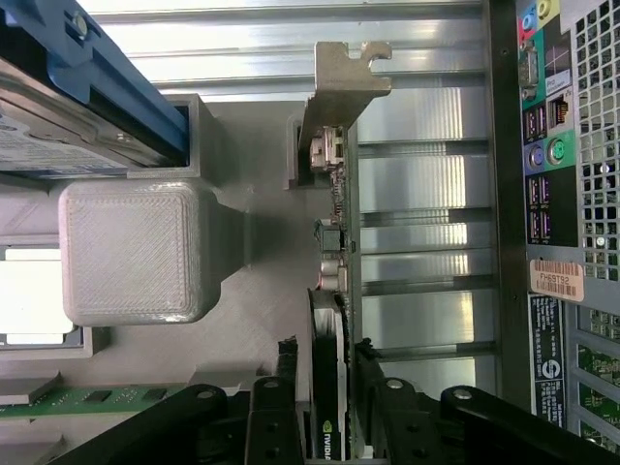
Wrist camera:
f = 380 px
Query: From where this photo was taken, how far away is the surface at (263, 61) in cm? Tell me briefly.
Result: From the viewpoint of this photo, the surface at (263, 61) is 21.8 centimetres away.
Query: From where this photo was taken, how far away is the surface at (450, 128) in cm? Tell me briefly.
Result: From the viewpoint of this photo, the surface at (450, 128) is 22.1 centimetres away.
Query: From where this photo was taken, how far away is the surface at (416, 175) in cm? Tell me briefly.
Result: From the viewpoint of this photo, the surface at (416, 175) is 22.1 centimetres away.
Query: From where this photo was taken, how far away is the surface at (216, 349) in cm? Tell me briefly.
Result: From the viewpoint of this photo, the surface at (216, 349) is 21.4 centimetres away.
Query: From where this photo was taken, how far away is the surface at (334, 355) in cm? Tell me briefly.
Result: From the viewpoint of this photo, the surface at (334, 355) is 13.9 centimetres away.
Query: From where this photo was taken, how far away is the surface at (171, 26) in cm? Tell me briefly.
Result: From the viewpoint of this photo, the surface at (171, 26) is 21.7 centimetres away.
